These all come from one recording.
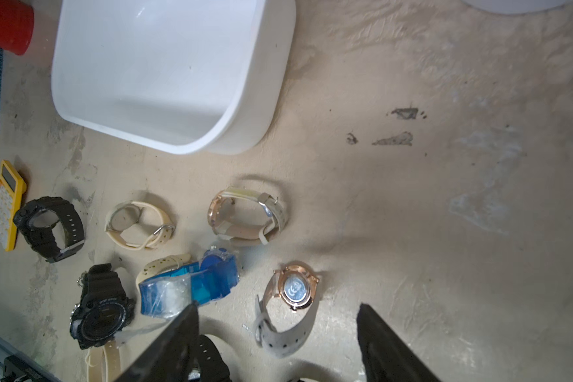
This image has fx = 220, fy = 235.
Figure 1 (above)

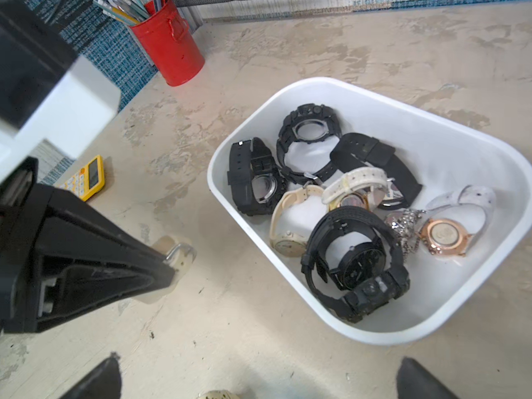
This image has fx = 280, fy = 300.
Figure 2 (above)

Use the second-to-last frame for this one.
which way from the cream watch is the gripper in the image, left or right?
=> Right
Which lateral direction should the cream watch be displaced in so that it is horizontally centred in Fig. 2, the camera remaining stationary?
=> Left
